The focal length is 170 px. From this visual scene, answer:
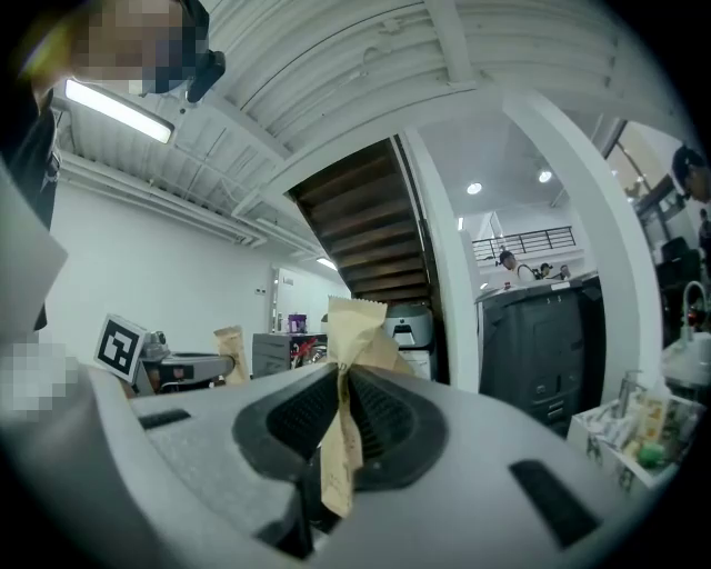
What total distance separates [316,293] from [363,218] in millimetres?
2305

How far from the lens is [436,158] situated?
3.44 metres

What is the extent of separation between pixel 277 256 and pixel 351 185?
2.06 m

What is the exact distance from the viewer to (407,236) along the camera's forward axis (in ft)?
6.29

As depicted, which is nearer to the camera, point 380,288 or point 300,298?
point 380,288

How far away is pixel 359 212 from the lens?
6.293ft

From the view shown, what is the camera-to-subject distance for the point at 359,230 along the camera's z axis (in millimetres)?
2069

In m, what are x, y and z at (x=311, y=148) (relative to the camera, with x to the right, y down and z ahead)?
(-0.323, -1.160, 1.196)

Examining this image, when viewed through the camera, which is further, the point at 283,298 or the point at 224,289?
the point at 283,298

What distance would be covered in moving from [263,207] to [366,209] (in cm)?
143.5

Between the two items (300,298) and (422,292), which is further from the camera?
(300,298)

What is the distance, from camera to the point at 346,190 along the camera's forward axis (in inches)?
68.82

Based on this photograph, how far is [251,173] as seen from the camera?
61.78 inches

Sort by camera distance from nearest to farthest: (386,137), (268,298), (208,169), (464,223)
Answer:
(386,137)
(208,169)
(268,298)
(464,223)

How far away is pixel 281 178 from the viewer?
146.3cm

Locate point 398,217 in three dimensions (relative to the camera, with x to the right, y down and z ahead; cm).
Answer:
(55.8, -75.4, 179.8)

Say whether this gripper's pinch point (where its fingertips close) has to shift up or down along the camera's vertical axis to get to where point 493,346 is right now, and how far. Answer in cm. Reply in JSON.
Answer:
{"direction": "down", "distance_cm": 28.2}

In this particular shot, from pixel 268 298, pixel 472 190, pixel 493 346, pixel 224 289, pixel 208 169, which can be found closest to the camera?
pixel 493 346

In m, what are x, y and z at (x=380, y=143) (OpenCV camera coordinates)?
(0.300, -1.338, 1.324)

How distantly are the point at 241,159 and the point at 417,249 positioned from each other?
2.25 m

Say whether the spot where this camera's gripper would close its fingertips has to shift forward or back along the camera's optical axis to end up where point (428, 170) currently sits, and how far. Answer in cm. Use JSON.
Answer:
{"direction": "forward", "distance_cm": 78.5}

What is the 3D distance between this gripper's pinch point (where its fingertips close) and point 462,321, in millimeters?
783

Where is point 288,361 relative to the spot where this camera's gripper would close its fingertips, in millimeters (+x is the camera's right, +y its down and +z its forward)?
(-405, 478, 932)

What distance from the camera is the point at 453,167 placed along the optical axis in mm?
3669

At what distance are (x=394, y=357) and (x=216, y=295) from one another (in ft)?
8.39

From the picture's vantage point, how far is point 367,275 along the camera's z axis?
97.65 inches

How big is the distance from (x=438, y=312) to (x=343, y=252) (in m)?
1.66
